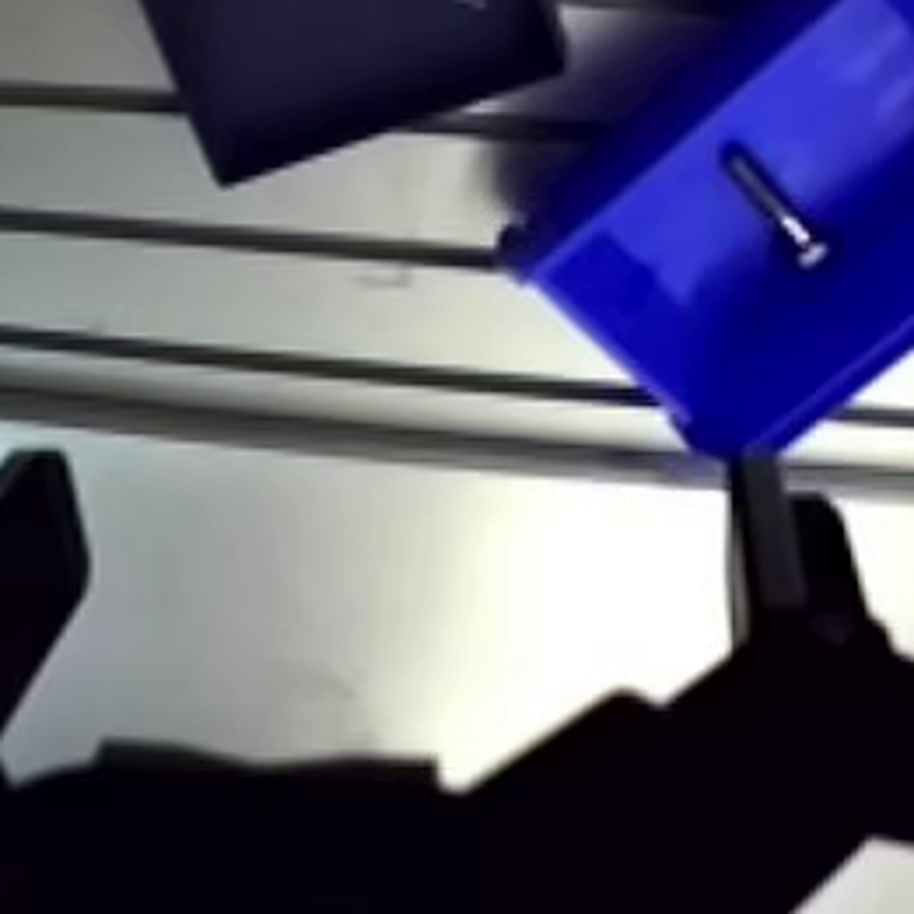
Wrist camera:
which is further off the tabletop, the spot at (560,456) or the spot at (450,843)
spot at (450,843)

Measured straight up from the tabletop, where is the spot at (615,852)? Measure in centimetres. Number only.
37.8

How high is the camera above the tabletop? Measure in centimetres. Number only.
44.6

